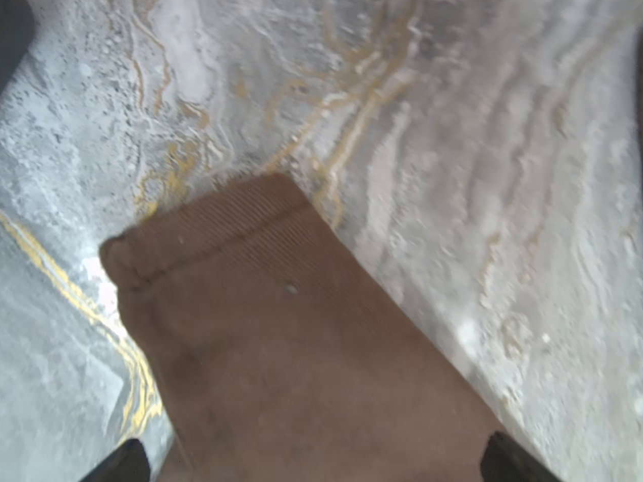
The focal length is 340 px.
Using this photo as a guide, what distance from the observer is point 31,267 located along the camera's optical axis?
0.111m

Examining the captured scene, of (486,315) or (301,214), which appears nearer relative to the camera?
(301,214)

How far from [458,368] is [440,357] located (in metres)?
0.014

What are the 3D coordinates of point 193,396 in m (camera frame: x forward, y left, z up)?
(0.125, 0.048, -0.055)

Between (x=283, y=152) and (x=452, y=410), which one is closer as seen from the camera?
(x=283, y=152)

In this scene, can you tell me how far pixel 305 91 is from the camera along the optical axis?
12.0 cm

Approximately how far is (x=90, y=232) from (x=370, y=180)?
99 millimetres

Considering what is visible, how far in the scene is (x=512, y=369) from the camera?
0.158 m

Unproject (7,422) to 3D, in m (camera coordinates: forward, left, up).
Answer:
(0.117, 0.112, -0.061)

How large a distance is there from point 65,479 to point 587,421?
238 mm

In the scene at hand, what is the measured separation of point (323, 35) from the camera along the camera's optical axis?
11.9cm

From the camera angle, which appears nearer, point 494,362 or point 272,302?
point 272,302

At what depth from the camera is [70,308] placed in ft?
0.378

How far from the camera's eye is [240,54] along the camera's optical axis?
115 millimetres

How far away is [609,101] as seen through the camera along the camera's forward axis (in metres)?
0.145

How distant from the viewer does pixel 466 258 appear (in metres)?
0.143

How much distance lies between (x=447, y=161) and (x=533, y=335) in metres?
0.087

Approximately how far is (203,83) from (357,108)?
0.173ft

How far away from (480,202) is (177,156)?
0.379 ft

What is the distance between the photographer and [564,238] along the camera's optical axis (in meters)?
0.151

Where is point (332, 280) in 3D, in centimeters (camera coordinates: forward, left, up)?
(12.9, -0.4, -1.4)
